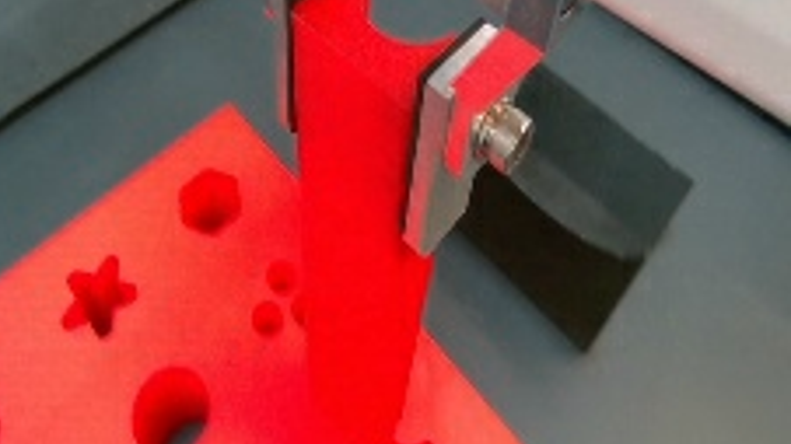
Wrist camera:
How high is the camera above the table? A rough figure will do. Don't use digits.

Twenty-nine centimetres.

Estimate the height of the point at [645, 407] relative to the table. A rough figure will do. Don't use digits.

Zero centimetres.

